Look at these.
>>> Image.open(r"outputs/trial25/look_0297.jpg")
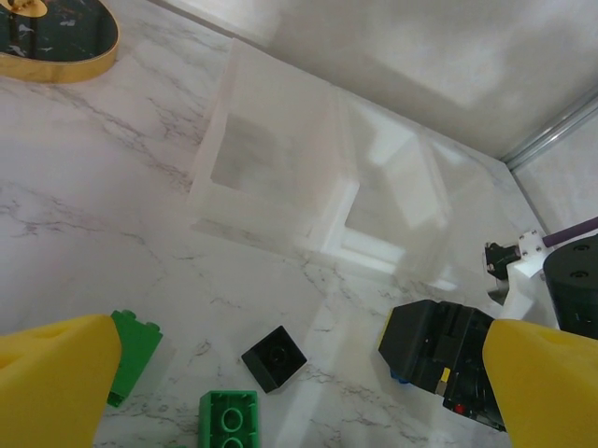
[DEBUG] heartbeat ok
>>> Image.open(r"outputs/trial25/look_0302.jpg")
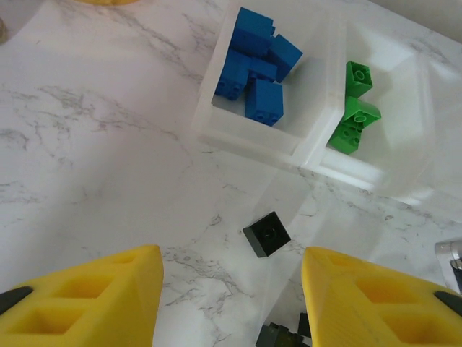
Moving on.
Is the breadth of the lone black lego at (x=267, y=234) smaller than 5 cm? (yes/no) yes
